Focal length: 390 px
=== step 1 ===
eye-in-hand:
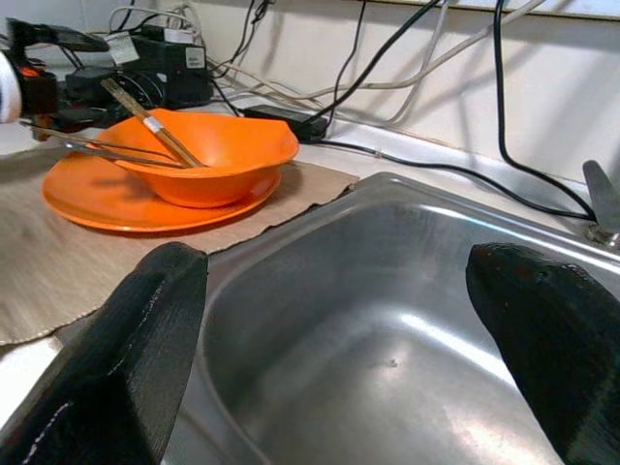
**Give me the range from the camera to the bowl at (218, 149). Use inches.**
17.7

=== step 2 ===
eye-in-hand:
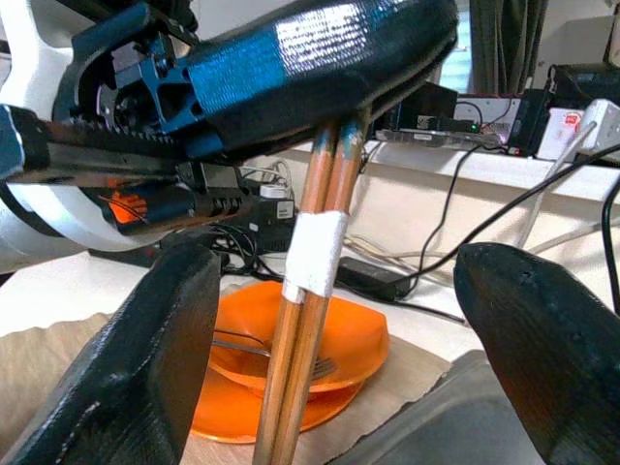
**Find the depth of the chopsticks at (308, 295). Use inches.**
4.8

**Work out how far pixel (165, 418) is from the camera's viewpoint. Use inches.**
2.5

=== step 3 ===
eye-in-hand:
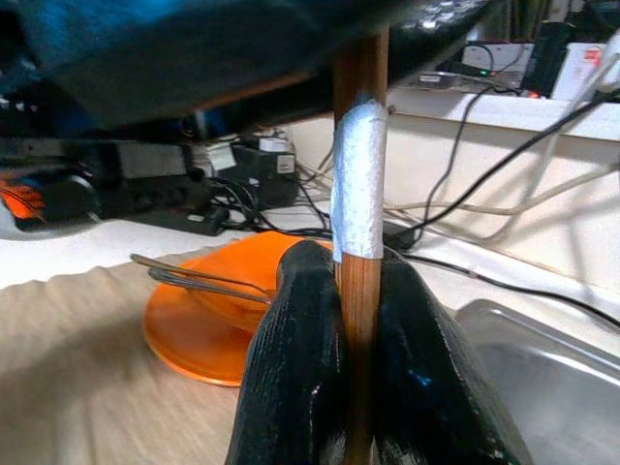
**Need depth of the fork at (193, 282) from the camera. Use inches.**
13.8

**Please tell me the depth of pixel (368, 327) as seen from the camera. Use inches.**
2.6

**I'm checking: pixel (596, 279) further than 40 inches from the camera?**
no

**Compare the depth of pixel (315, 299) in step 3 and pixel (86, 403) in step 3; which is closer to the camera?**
pixel (315, 299) in step 3

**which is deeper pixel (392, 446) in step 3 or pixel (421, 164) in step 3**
pixel (421, 164) in step 3

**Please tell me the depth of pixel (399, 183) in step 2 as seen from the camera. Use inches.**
25.4

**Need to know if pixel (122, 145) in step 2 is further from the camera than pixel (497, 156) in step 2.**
no

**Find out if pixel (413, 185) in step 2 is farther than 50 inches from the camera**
no

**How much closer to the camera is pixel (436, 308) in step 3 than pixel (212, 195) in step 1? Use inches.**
11.0

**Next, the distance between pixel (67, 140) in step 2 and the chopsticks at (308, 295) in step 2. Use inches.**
3.0

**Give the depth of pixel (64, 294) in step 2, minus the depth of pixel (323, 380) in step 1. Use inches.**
4.7

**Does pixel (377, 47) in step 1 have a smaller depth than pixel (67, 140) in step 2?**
no

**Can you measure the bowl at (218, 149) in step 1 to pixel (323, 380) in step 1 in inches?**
11.3

